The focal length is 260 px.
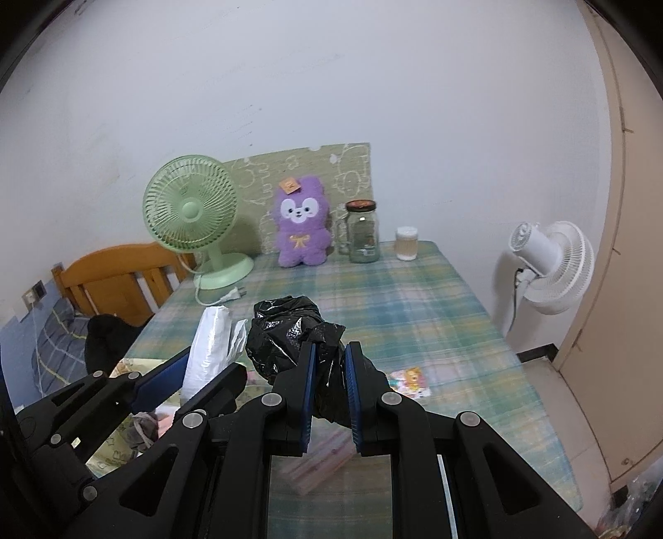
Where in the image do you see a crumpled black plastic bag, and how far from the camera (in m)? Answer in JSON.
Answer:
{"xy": [286, 328], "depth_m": 0.133}

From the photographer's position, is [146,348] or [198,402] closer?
[198,402]

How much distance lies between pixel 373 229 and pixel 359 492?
0.512 m

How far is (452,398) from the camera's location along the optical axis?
274 mm

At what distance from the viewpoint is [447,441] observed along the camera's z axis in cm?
6.2

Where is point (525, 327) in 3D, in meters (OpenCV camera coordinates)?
(0.891, 0.188, 0.900)

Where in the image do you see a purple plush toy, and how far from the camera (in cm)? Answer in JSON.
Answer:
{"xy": [301, 222], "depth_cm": 58.3}

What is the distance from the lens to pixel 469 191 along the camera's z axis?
615 mm

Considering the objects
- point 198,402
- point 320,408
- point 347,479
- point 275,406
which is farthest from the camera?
point 347,479

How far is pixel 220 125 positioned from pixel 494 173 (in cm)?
77.6

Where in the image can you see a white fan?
(551, 265)

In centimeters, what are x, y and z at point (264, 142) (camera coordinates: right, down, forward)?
(-16.5, -36.7, 56.5)

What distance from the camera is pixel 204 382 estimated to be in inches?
4.68

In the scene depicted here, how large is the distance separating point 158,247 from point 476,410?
2.885 feet

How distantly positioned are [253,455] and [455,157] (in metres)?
0.743

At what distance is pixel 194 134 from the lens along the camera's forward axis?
0.537 meters

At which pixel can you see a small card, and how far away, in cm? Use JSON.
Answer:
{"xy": [408, 382], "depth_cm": 28.4}

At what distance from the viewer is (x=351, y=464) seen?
0.738 ft

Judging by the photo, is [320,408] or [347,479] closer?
[320,408]

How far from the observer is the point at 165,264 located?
0.706 m

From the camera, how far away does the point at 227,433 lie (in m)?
0.065

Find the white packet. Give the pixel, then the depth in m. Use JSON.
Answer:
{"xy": [209, 344], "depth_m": 0.128}
